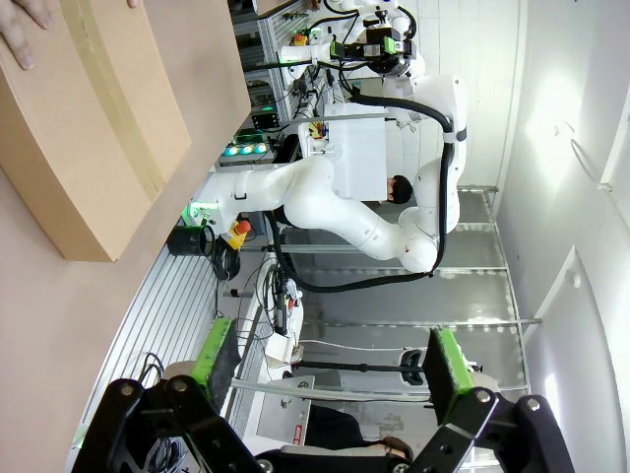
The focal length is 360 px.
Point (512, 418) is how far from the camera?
86 mm

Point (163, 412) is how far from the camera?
90 mm

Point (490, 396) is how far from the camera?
92 mm

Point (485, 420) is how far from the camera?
82 mm

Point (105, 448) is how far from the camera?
68 mm

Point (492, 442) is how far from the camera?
87 mm

